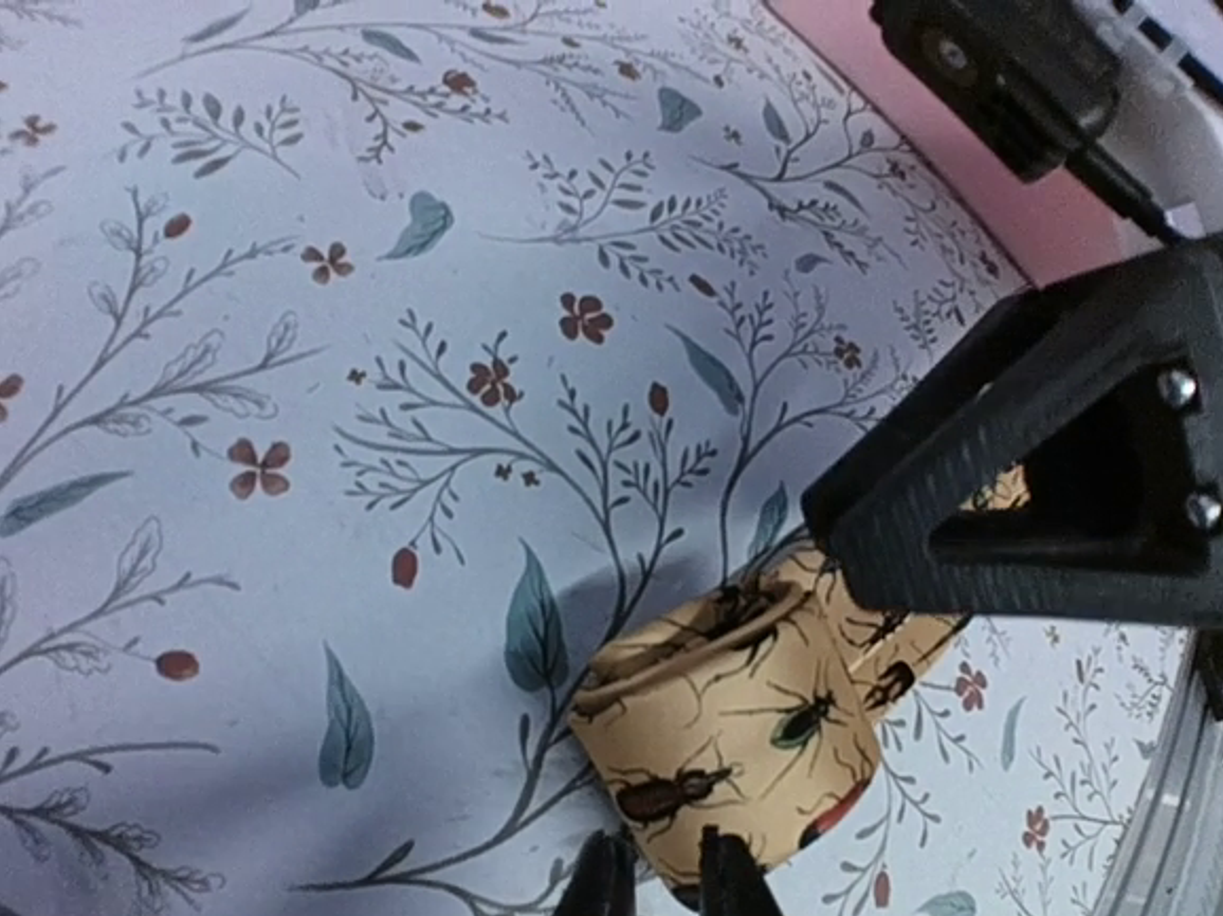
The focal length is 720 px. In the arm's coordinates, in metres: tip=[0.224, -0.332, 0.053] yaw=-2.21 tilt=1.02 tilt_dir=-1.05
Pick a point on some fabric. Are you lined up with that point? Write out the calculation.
Fabric: at (434, 333)
Where the gripper would land if lowered vertically: (536, 847)
Error right in the image ≈ -0.035 m
Error up in the image ≈ 0.110 m
Image right, in the arm's axes = (cos(yaw), sin(yaw)) = (cos(-2.21), sin(-2.21)) = (-0.597, -0.803)
Image up, in the arm's axes = (-sin(yaw), cos(yaw)) = (0.803, -0.597)
Move = error right × image right + error up × image up = -0.035 × (-0.597, -0.803) + 0.110 × (0.803, -0.597) = (0.109, -0.038) m
Target = tip + move = (0.224, -0.332) + (0.109, -0.038) = (0.333, -0.370) m
Length of the move = √(0.109² + (-0.038)²) = 0.115 m
Lined up (within 0.02 m)? 0.115 ≥ 0.02, so no
